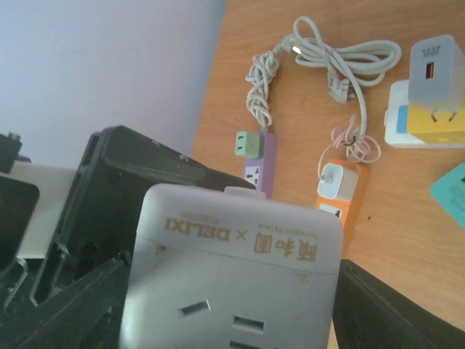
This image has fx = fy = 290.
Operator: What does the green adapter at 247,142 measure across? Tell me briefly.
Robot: Looks like 2.0 inches.
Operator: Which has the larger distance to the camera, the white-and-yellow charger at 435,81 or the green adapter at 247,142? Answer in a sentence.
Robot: The more distant is the green adapter.
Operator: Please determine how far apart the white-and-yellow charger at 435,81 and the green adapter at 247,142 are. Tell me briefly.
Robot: ~11.2 inches
